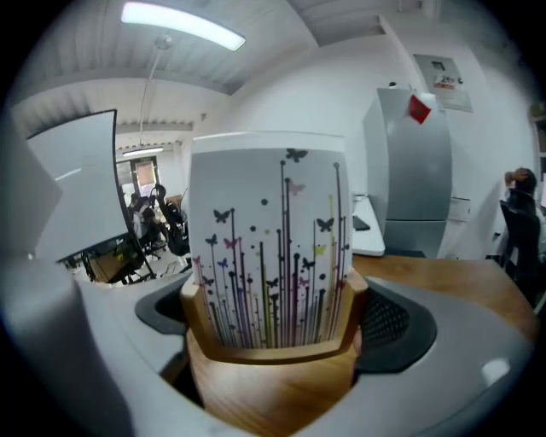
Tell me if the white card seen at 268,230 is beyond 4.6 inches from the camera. no
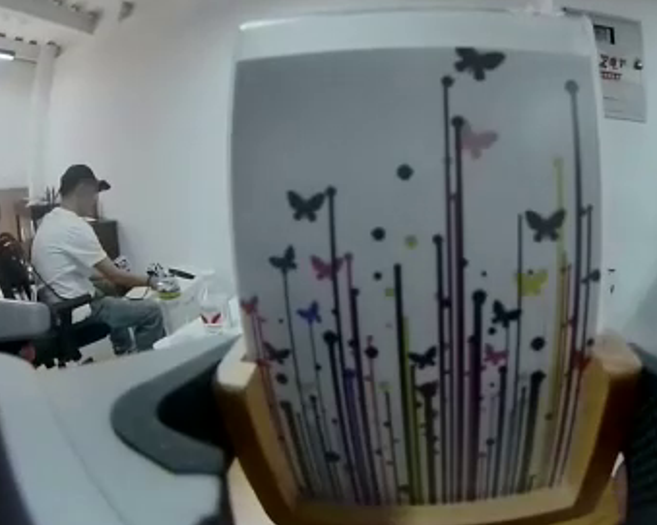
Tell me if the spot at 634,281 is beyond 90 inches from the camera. no
